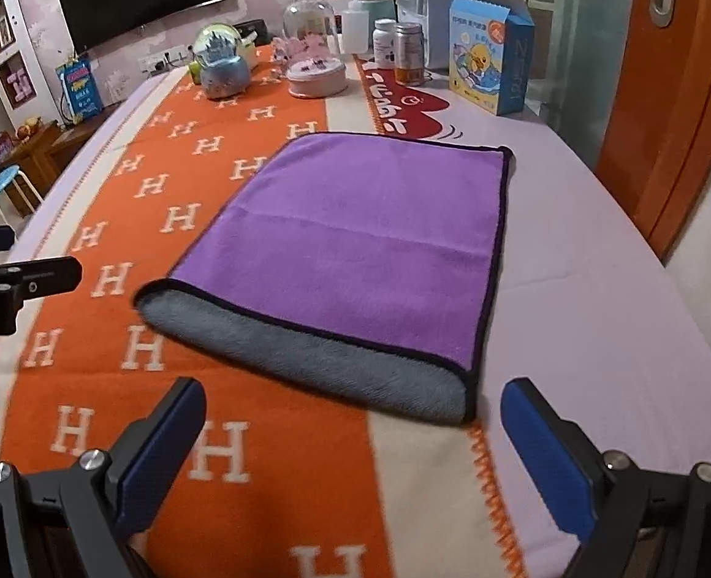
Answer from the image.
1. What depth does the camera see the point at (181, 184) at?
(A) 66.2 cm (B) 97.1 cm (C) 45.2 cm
C
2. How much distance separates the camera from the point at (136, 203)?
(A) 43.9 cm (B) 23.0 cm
A
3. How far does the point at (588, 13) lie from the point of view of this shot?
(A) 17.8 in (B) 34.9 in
A
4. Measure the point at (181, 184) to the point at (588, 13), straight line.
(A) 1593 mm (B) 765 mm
B
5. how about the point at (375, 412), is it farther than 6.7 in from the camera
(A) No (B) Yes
B
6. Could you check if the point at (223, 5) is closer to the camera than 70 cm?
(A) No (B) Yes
A
